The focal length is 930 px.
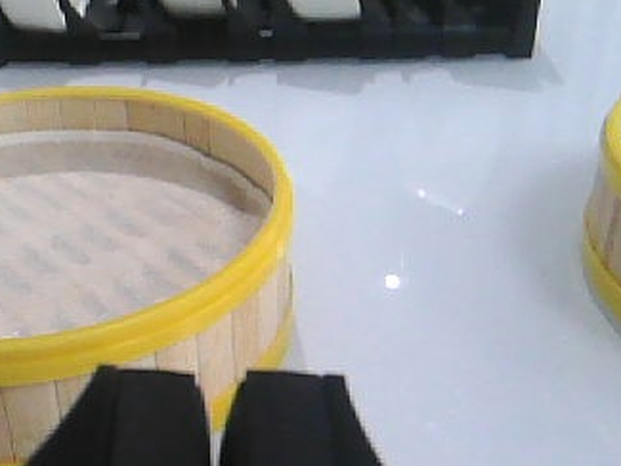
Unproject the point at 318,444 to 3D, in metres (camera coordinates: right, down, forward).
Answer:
(0.001, 0.022, 0.098)

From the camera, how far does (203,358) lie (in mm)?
346

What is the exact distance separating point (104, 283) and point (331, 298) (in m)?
0.107

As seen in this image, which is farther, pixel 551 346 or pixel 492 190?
pixel 492 190

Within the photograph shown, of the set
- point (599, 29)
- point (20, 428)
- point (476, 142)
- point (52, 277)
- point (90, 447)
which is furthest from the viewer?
point (599, 29)

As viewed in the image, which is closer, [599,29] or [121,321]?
[121,321]

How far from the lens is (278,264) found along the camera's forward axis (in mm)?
373

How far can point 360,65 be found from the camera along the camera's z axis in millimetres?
678

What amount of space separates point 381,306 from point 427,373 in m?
0.049

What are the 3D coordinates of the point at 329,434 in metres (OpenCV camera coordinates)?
(0.002, 0.021, 0.100)

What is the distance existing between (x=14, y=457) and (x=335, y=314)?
16.1 centimetres

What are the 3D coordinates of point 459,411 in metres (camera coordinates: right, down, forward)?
(0.058, 0.070, 0.378)

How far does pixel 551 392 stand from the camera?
389mm

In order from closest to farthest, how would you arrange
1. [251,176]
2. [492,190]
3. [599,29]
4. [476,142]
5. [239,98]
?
[251,176] < [492,190] < [476,142] < [239,98] < [599,29]

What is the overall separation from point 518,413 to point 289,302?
0.103 meters

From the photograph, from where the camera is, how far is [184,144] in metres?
0.480

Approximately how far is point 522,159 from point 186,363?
11.39 inches

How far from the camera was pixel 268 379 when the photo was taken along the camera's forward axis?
0.109m

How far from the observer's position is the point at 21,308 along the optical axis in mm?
386

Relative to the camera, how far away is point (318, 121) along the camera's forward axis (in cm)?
60.1

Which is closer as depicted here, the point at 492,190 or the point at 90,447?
the point at 90,447

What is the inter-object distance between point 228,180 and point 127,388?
359 millimetres

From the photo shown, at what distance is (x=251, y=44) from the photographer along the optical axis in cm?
67.6
